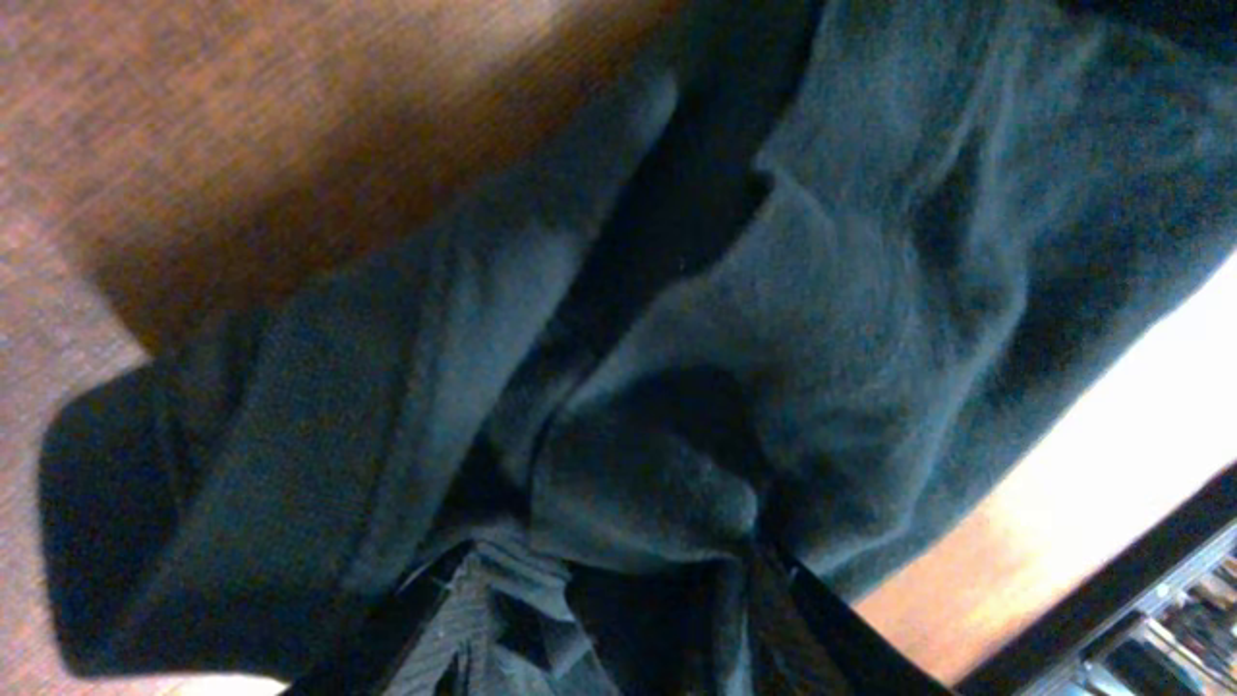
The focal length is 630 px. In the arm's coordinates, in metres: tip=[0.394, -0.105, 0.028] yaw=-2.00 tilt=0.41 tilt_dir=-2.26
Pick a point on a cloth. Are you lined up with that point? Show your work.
Cloth: at (909, 209)
Going straight down, the gripper lands at: (602, 547)
Offset right in the image ≈ 0.065 m
Offset up in the image ≈ 0.042 m
Image right, in the arm's axes = (cos(yaw), sin(yaw)) = (cos(-2.00), sin(-2.00)) = (-0.416, -0.909)
Image up, in the arm's axes = (-sin(yaw), cos(yaw)) = (0.909, -0.416)
Move = offset right · image right + offset up · image up = 0.065 · (-0.416, -0.909) + 0.042 · (0.909, -0.416) = (0.011, -0.077) m
Target = tip + move = (0.394, -0.105) + (0.011, -0.077) = (0.405, -0.182) m
Length of the move = √(0.011² + (-0.077)²) = 0.078 m
Lined up (within 0.02 m)? 0.078 ≥ 0.02, so no
